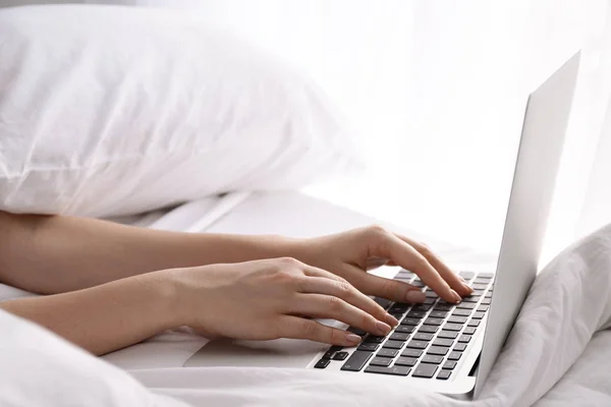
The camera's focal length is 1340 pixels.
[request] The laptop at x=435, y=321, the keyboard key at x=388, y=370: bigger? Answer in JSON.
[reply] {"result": "laptop"}
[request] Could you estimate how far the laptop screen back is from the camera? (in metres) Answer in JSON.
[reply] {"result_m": 0.997}
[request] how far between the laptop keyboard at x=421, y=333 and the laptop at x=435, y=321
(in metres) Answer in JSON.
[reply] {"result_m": 0.036}
